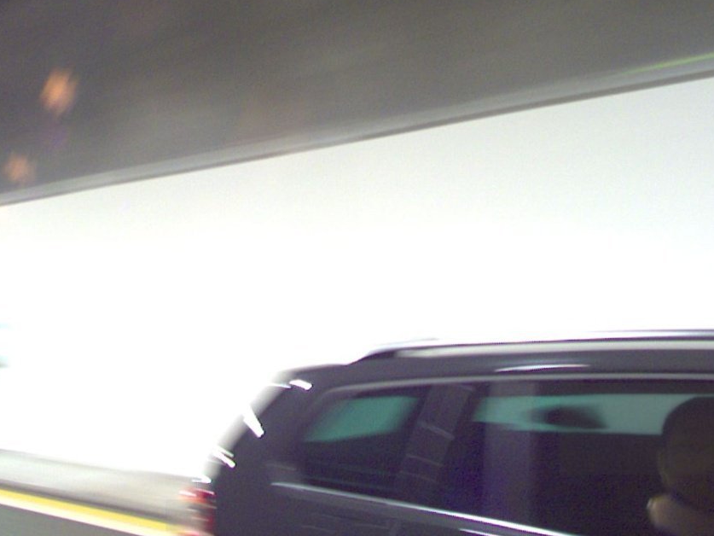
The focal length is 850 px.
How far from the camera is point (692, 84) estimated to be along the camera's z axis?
5.94 metres

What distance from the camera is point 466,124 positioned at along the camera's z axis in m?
6.78

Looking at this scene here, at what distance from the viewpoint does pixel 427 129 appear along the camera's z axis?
6964 mm

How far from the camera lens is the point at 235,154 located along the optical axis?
806 cm

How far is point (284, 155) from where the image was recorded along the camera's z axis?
775 cm

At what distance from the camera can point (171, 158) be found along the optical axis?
335 inches

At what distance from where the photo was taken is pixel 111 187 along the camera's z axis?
29.8 feet

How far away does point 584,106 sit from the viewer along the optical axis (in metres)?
6.31
